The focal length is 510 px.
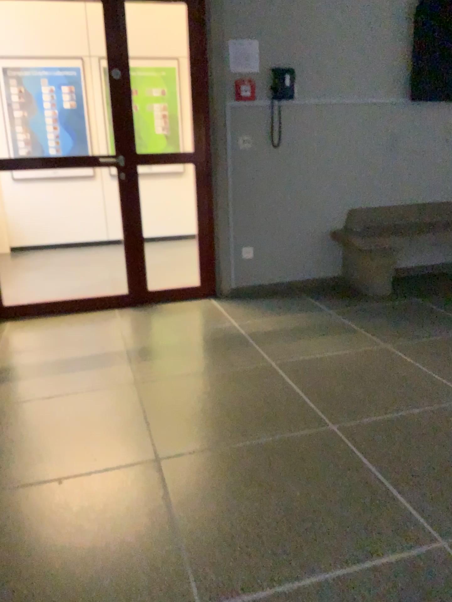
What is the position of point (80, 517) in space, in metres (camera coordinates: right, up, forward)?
(-0.45, -0.70, 1.58)

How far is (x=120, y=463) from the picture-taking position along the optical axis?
1852mm

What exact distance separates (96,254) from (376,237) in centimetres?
206

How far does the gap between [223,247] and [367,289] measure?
44.5 inches

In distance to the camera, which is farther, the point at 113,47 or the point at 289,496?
the point at 113,47

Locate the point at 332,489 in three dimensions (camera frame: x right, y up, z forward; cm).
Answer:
(36, -65, 169)

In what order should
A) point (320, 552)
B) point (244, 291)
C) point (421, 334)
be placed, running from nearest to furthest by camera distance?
point (320, 552) → point (421, 334) → point (244, 291)

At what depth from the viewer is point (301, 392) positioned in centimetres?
235

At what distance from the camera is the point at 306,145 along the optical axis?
3838mm

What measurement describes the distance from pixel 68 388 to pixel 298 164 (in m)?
2.41

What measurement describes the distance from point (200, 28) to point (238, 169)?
3.22ft

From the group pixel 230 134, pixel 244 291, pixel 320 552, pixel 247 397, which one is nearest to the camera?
pixel 320 552

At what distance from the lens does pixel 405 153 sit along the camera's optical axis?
4090 mm

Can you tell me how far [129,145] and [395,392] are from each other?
7.95 ft

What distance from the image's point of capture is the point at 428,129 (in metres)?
4.09

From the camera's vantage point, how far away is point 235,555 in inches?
56.2

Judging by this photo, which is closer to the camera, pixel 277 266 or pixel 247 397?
pixel 247 397

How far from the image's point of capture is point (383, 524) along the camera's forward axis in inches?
60.1

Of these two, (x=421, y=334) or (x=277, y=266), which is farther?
(x=277, y=266)

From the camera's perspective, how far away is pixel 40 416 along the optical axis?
221 cm

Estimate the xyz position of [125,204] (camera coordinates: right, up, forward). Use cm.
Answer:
(-72, 64, 363)

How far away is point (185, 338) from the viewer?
9.99 ft

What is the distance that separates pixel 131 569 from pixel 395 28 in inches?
156
